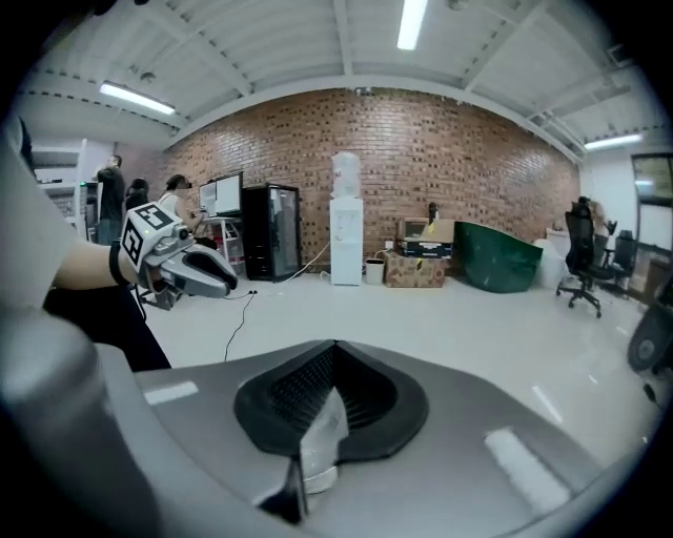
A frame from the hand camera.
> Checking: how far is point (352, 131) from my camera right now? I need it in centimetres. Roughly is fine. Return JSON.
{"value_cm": 156}
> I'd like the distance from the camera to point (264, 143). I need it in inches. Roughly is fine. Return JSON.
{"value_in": 67}
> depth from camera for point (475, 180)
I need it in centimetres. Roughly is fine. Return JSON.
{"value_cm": 149}
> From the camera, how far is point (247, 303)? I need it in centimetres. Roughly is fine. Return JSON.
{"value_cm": 119}
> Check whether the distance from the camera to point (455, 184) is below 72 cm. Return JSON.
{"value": false}
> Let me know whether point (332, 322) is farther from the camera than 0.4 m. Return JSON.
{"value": true}
